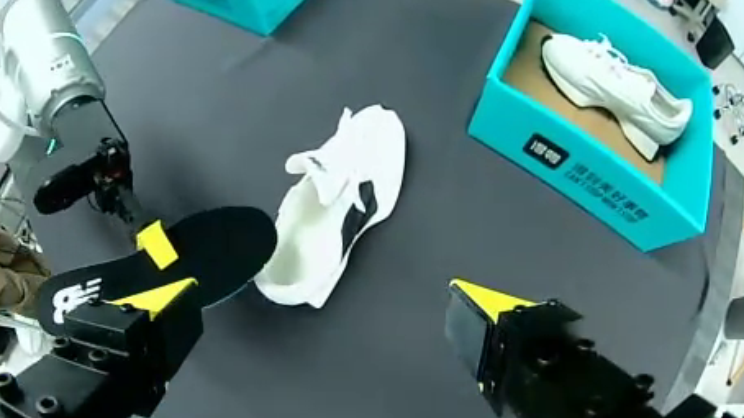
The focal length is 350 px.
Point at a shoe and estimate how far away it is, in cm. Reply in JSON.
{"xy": [349, 187], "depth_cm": 39.0}
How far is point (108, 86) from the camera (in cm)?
68.2
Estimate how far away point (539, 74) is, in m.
0.485
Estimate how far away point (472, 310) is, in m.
0.088
